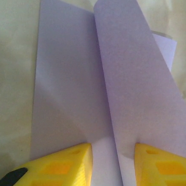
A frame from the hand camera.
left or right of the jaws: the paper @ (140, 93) To grasp the paper @ (140, 93), the jaws have to slide right.
